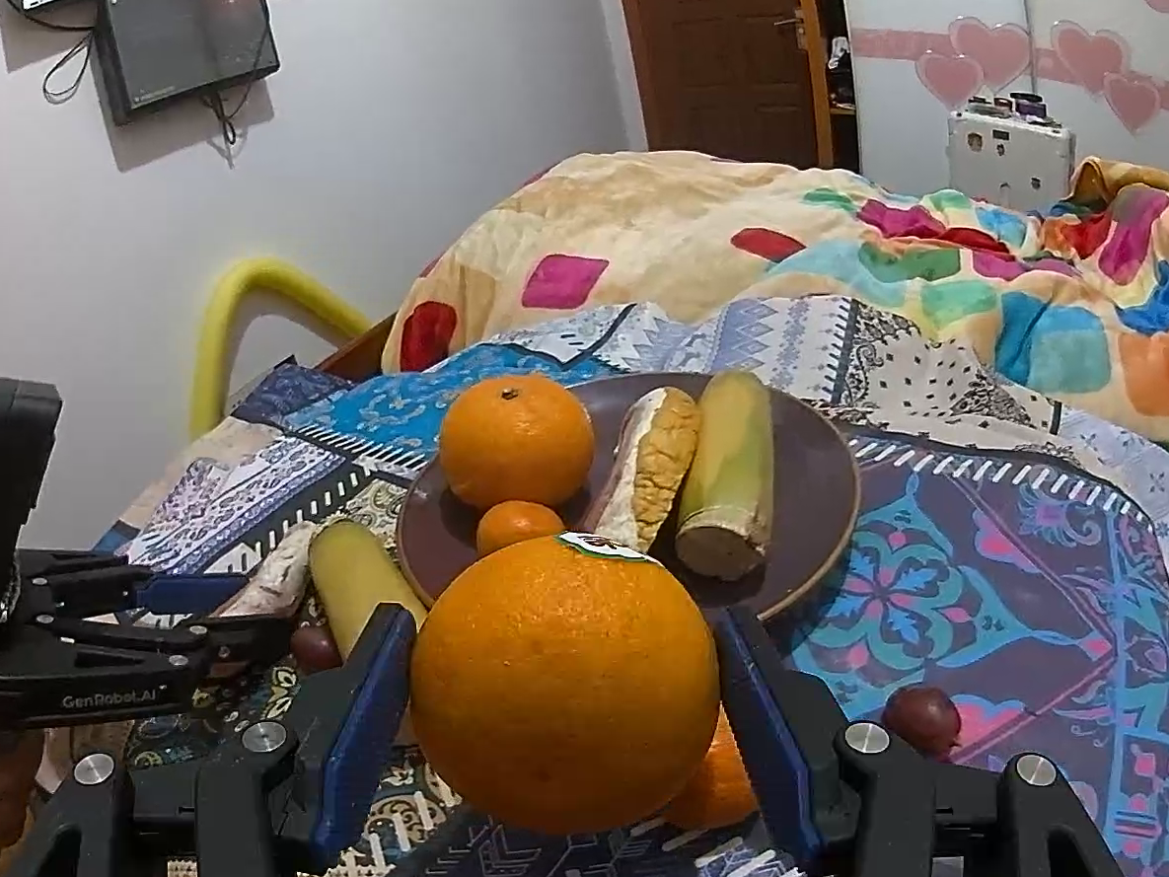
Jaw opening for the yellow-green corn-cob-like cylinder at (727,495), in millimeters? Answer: 30
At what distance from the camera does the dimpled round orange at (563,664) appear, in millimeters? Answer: 96
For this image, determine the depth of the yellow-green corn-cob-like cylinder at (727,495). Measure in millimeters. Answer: 200
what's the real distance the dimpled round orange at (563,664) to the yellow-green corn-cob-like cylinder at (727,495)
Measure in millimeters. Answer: 121
